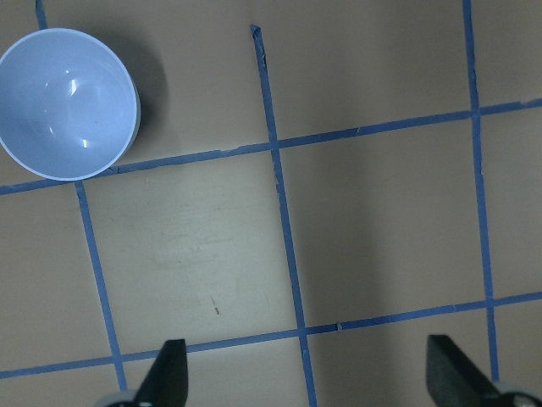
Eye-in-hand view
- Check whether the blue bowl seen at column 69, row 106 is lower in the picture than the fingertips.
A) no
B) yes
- A
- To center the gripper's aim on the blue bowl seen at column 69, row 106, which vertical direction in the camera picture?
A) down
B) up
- B
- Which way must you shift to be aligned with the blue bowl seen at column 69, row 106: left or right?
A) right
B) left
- B
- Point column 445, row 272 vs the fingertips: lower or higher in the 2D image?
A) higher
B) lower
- A
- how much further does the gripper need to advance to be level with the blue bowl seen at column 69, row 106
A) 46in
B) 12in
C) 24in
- B
